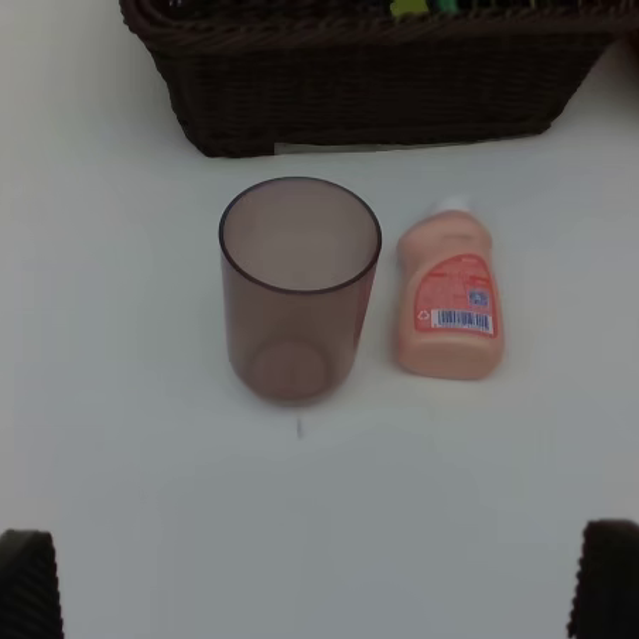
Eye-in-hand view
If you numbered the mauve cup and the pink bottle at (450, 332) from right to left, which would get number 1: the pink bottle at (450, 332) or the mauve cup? the pink bottle
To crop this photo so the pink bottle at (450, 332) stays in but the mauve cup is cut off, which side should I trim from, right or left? left
